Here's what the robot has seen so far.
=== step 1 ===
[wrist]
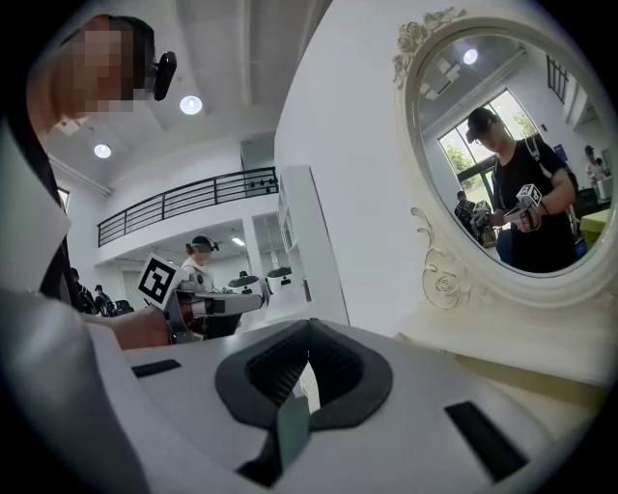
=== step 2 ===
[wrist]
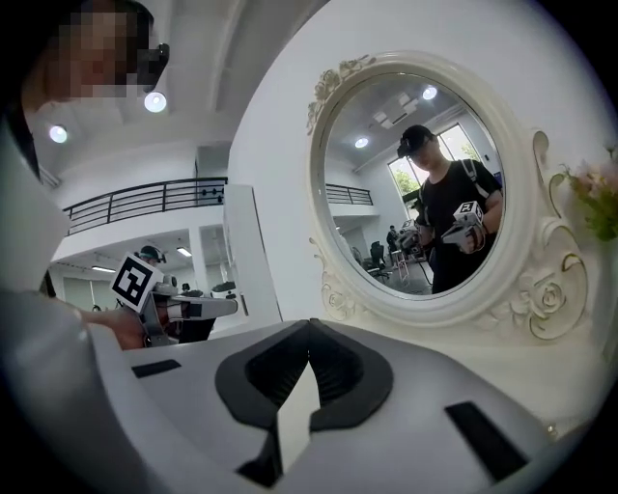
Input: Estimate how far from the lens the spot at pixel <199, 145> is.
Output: Approximately 285 cm.
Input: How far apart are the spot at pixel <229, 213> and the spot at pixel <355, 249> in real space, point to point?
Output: About 108 cm apart.
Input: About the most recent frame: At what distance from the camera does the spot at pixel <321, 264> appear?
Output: Looks like 50 cm.
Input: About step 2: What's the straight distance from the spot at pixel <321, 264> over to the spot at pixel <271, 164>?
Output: My estimate is 68 cm.
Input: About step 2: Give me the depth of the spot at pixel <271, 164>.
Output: About 79 cm from the camera.
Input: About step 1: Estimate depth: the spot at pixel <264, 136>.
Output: Estimated at 347 cm.
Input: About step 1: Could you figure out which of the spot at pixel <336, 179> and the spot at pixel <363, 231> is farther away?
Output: The spot at pixel <336, 179> is the more distant one.
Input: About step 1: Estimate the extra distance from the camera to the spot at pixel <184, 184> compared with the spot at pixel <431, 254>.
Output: By about 256 cm.
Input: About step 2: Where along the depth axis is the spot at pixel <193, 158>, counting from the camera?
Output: 290 cm from the camera.
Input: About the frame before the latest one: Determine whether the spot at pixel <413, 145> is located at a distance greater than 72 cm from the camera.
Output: No.
